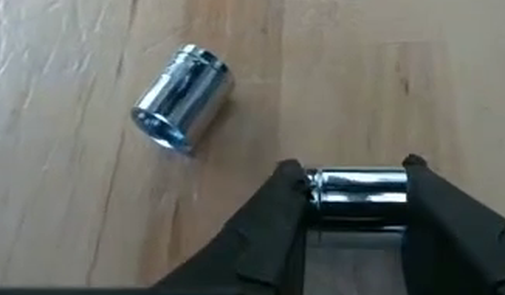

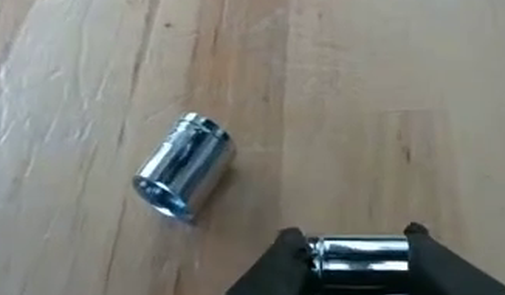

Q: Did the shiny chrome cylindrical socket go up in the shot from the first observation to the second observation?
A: no
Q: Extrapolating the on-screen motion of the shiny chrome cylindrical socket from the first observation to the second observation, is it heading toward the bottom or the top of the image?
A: the bottom
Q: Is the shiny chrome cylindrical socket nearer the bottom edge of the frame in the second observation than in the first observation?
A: yes
